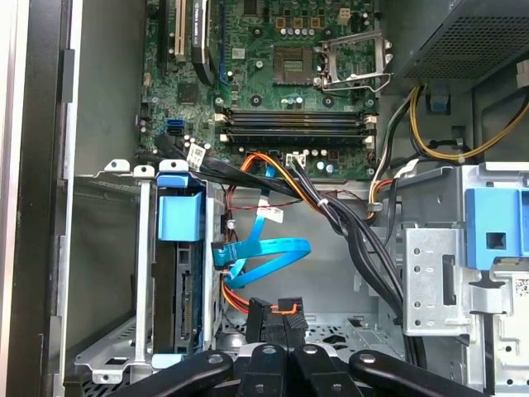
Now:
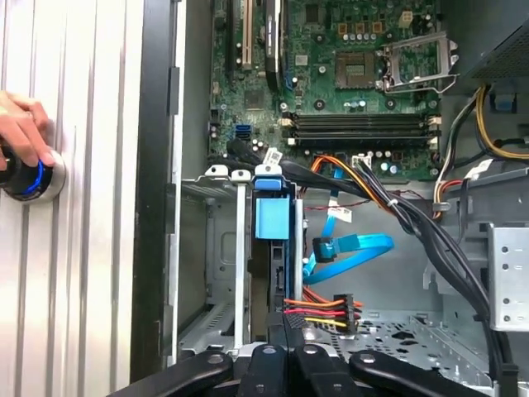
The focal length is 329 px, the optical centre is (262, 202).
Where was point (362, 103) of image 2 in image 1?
[299, 100]
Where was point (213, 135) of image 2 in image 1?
[143, 129]
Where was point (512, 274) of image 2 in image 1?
[423, 276]
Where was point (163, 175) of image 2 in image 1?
[51, 170]
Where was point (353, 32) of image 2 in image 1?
[291, 27]
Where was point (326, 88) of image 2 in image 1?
[263, 84]
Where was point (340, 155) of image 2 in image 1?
[273, 153]
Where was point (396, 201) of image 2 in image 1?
[326, 201]
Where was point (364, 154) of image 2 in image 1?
[299, 152]
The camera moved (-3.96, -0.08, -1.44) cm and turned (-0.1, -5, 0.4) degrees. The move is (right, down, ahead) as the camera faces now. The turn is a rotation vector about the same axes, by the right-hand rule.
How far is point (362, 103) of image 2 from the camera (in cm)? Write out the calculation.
Same point in image 1: (299, 100)
Lens distortion: small
Corrected for the turn = (299, 100) rotated by (0.1, 5, -0.4) degrees = (328, 98)
Disparity in x = 328 - 362 = -34 px
Pixels from centre = 328 - 262 = 66 px
Depth = (focal length · move right - pixels from centre · move ahead) / disparity = (329 · (-3.96) - 66 · (-1.44)) / (-34) = (-1302.84 - (-95.04)) / (-34) = -1207.8 / (-34) = 35.5 cm
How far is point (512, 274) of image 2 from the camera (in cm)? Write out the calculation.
Same point in image 1: (423, 276)
Lens distortion: small
Corrected for the turn = (423, 276) rotated by (0.1, 5, -0.4) degrees = (461, 278)
Disparity in x = 461 - 512 = -51 px
Pixels from centre = 461 - 262 = 199 px
Depth = (focal length · move right - pixels from centre · move ahead) / disparity = (329 · (-3.96) - 199 · (-1.44)) / (-51) = (-1302.84 - (-286.56)) / (-51) = -1016.28 / (-51) = 19.9 cm
